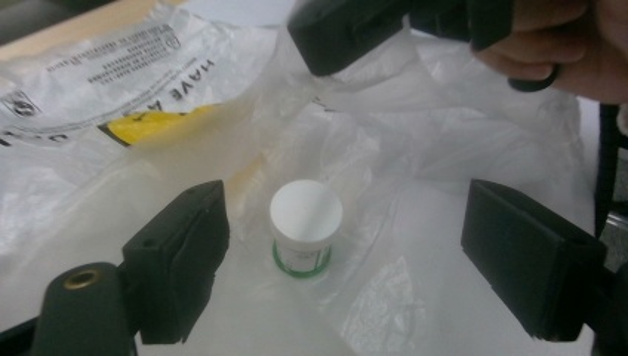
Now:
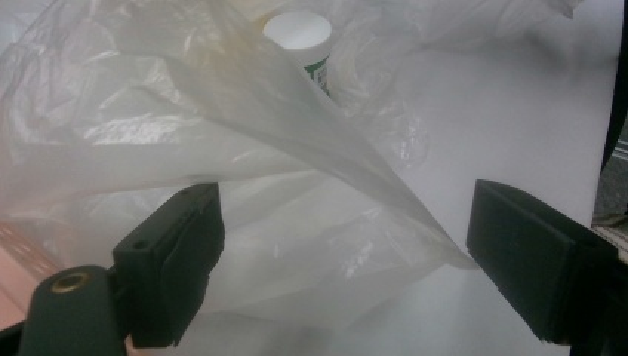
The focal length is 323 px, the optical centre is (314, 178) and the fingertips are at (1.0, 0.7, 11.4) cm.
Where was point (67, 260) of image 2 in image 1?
out of view
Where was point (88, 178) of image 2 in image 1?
out of view
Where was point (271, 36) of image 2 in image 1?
[280, 225]
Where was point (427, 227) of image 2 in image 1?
out of view
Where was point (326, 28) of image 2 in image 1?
[336, 217]
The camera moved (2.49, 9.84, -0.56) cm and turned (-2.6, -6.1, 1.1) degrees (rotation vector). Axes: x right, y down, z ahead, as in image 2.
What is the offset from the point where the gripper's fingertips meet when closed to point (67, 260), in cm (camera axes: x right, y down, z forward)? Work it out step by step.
Match in image 1: out of view, so can't triangulate
Estimated depth ≈ 14.7 cm
Right of the camera ≈ -11.4 cm
Down from the camera ≈ 3.8 cm
From the fingertips = (right, down, depth) − fingertips = (-11.4, 3.8, 14.7) − (1.0, 0.7, 11.4) = (-12.4, 3.1, 3.3) cm
Between the fingers? no
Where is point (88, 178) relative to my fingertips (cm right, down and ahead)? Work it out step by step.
Match in image 1: out of view, so can't triangulate
Estimated depth ≈ 17.3 cm
Right of the camera ≈ -12.3 cm
Down from the camera ≈ 0.0 cm
From the fingertips = (right, down, depth) − fingertips = (-12.3, 0.0, 17.3) − (1.0, 0.7, 11.4) = (-13.3, -0.7, 5.9) cm
Between the fingers? no
